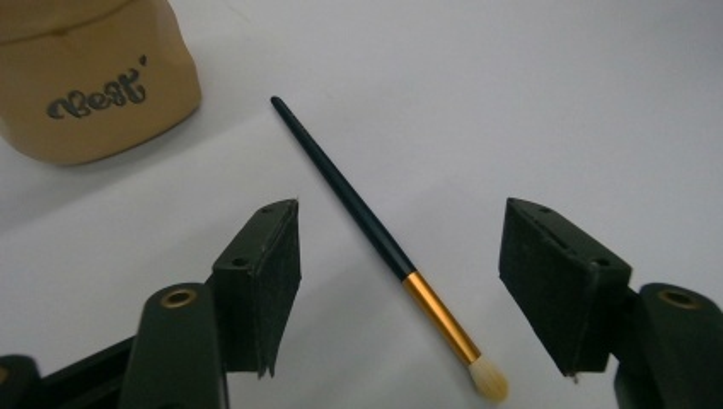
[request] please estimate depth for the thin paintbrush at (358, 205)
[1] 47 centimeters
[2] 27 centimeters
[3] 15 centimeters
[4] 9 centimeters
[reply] 3
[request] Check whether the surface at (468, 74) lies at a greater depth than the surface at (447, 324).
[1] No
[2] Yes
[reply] 2
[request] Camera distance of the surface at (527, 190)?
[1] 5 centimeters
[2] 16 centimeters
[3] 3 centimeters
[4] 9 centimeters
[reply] 2
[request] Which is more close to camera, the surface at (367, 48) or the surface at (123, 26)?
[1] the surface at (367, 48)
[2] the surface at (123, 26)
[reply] 2
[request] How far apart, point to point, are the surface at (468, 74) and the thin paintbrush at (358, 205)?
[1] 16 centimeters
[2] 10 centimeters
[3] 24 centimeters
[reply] 2
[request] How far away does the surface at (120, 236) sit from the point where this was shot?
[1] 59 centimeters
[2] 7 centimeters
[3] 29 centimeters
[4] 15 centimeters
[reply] 4
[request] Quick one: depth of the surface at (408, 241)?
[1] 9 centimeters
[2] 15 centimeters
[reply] 2
